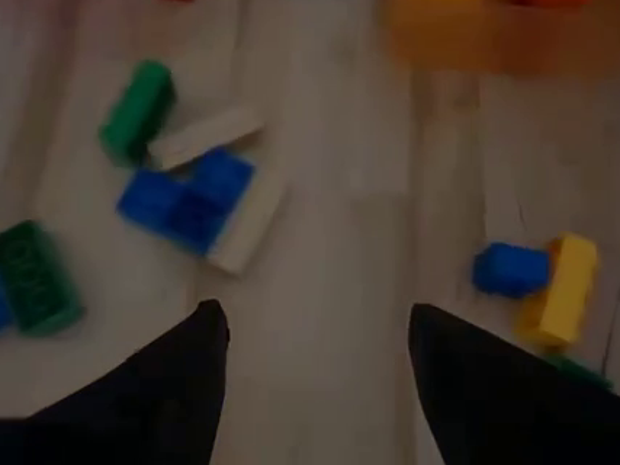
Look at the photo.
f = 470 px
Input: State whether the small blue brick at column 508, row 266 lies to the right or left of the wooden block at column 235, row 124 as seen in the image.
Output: Right
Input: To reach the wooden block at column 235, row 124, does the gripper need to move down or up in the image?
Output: Up
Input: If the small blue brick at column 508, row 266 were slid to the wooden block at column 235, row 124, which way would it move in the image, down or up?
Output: Up
